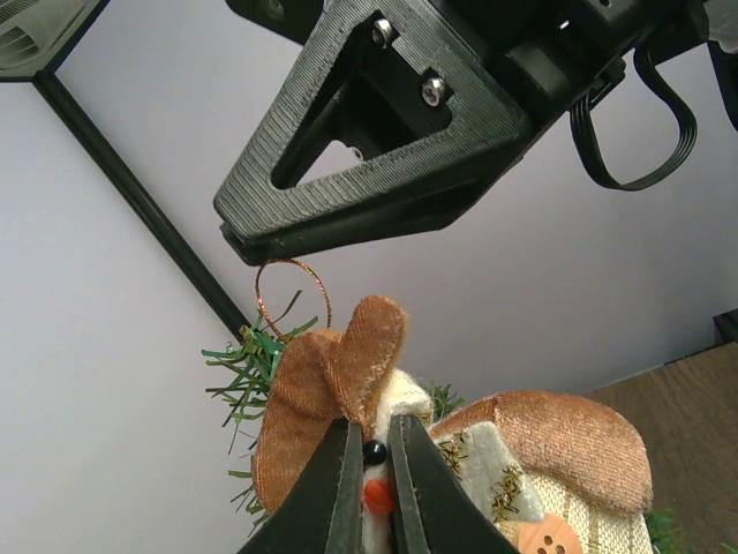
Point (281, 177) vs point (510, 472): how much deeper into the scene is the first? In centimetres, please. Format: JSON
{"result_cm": 4.0}

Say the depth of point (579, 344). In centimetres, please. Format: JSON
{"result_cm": 76.8}

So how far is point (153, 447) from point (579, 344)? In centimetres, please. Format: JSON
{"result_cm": 69.5}

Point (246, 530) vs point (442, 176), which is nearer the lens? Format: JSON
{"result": "point (442, 176)"}

